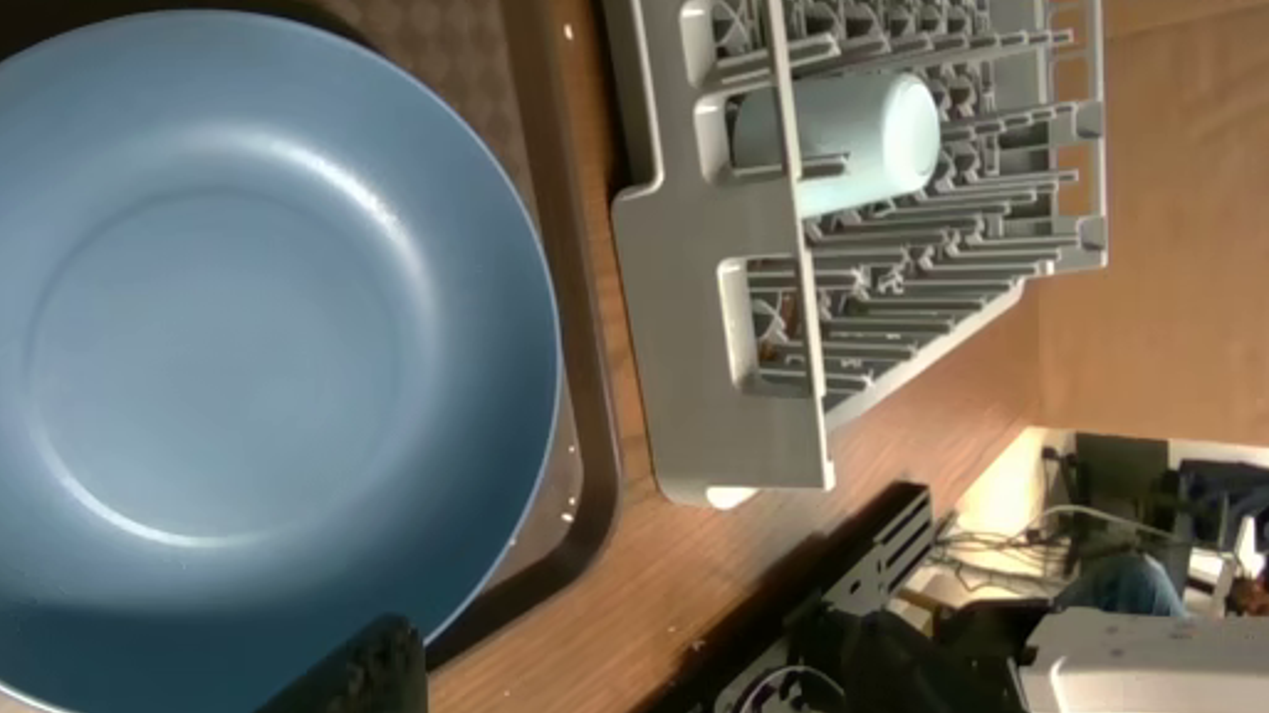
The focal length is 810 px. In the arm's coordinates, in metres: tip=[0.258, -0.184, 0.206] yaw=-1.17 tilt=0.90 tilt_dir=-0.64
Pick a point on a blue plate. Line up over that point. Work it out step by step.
Blue plate: pixel (196, 377)
Where the gripper would land: (102, 458)
Offset right in the picture ≈ 0.027 m
Offset up in the picture ≈ 0.023 m
Picture right, in the arm's axes = (cos(yaw), sin(yaw)) = (cos(-1.17), sin(-1.17)) = (0.390, -0.921)
Picture up, in the arm's axes = (-sin(yaw), cos(yaw)) = (0.921, 0.390)
Move = offset right · picture right + offset up · picture up = 0.027 · (0.390, -0.921) + 0.023 · (0.921, 0.390) = (0.032, -0.016) m
Target = tip + move = (0.258, -0.184) + (0.032, -0.016) = (0.290, -0.200) m
Length of the move = √(0.032² + (-0.016)²) = 0.036 m
Already lined up (within 0.02 m)? 0.036 ≥ 0.02, so no
